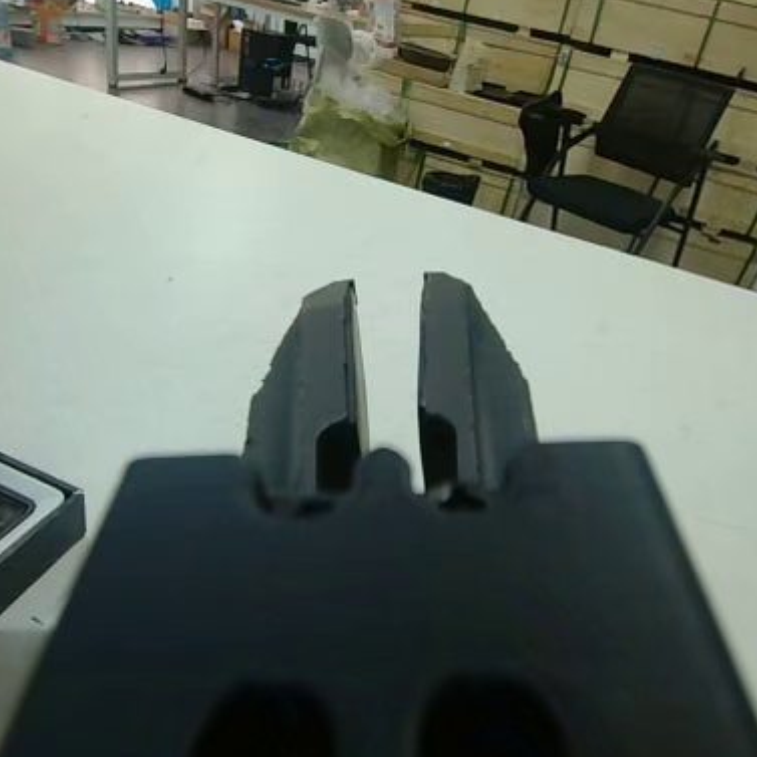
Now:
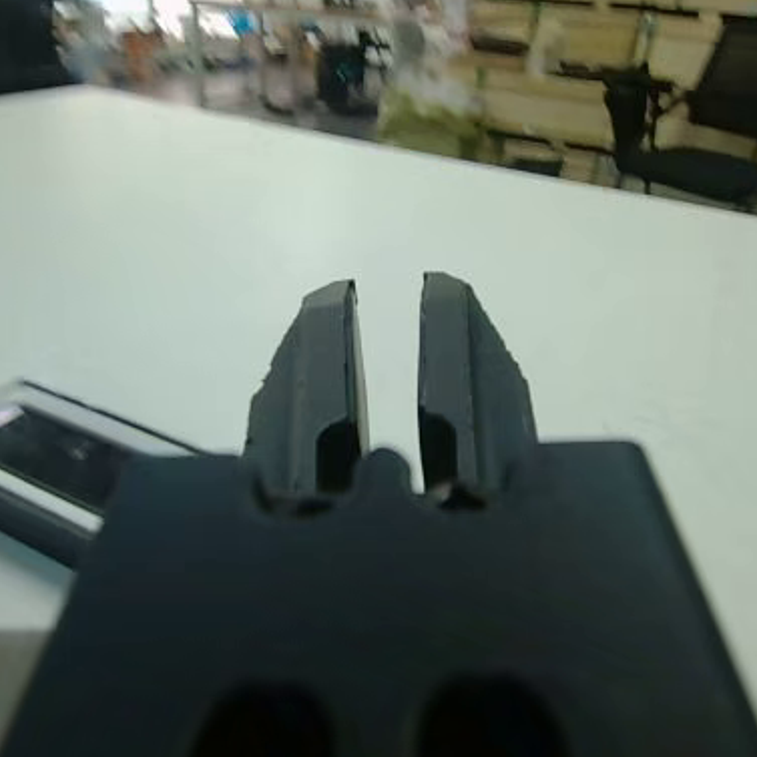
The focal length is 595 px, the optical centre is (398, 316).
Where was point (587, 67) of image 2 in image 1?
[506, 90]
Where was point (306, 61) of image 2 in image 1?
[230, 48]
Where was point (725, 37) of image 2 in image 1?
[632, 76]
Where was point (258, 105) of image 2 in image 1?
[175, 88]
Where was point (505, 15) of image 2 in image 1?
[432, 28]
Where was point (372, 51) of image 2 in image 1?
[300, 47]
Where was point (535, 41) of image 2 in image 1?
[459, 58]
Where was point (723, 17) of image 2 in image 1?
[632, 57]
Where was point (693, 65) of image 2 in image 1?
[602, 99]
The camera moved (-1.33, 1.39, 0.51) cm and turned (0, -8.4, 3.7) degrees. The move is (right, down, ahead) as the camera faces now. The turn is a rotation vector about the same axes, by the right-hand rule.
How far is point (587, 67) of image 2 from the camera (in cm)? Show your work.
Same point in image 1: (506, 90)
Lens distortion: small
With the camera's turn undone = (506, 90) rotated by (0, 8.4, -3.7) degrees = (584, 72)
Shift in y = 72 - 67 = 5 px, too small to triangulate
Depth ≈ 270.1 cm
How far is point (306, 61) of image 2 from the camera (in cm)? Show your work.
Same point in image 1: (230, 48)
Lens distortion: small
With the camera's turn undone = (230, 48) rotated by (0, 8.4, -3.7) degrees = (305, 65)
Shift in y = 65 - 61 = 4 px, too small to triangulate
Depth ≈ 426.3 cm
